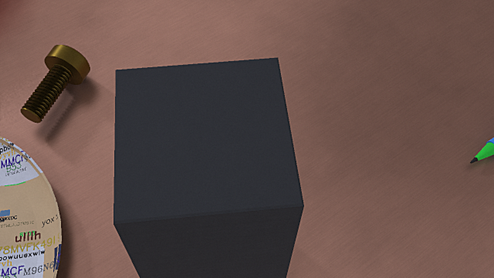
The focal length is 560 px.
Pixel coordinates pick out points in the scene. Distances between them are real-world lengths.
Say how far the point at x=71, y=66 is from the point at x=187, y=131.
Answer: approx. 9 inches
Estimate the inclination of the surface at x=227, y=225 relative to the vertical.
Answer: approx. 0°
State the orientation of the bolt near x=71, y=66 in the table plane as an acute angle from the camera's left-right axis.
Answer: approx. 68°
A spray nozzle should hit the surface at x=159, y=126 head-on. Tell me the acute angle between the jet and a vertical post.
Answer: approx. 0°
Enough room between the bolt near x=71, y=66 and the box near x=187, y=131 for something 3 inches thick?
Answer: yes
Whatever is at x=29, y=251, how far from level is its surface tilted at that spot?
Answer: approx. 0°
